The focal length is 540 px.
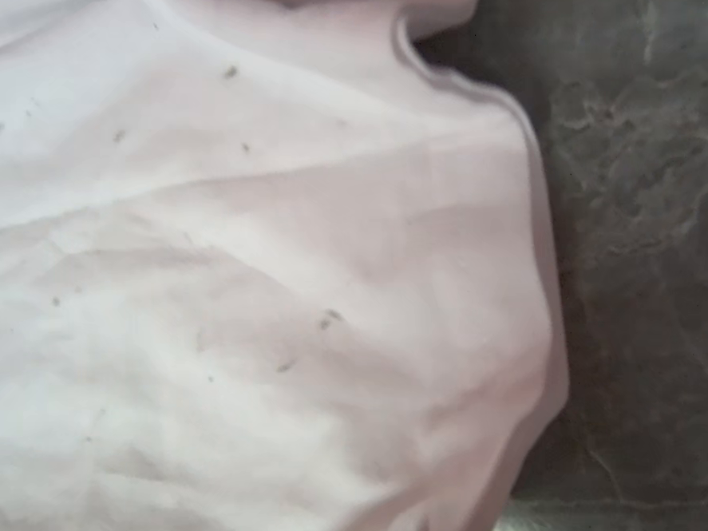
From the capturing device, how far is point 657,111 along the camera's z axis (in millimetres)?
111

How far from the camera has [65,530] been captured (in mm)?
168

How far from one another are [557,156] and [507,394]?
0.053 meters

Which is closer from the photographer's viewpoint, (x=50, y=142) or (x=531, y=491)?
(x=531, y=491)

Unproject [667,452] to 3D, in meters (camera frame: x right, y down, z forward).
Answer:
(0.070, 0.039, 0.112)

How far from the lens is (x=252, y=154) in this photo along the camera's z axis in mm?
132

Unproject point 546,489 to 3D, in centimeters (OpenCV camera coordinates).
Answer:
(4.6, 4.9, 12.2)

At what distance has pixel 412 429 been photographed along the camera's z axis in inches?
5.06

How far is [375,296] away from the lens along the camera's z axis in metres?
0.127

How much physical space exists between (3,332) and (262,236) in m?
0.086

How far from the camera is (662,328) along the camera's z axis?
0.112 m

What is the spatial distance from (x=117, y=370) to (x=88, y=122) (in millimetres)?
61

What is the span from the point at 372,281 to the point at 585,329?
0.165ft

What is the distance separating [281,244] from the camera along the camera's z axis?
13.1cm

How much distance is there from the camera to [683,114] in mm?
109

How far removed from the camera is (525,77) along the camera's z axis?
0.121 meters

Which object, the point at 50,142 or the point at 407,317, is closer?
the point at 407,317

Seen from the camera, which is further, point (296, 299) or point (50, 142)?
point (50, 142)

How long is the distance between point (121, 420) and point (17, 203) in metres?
0.062

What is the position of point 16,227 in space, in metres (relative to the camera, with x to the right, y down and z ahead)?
(-0.091, -0.010, 0.161)

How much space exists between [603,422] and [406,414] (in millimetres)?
46
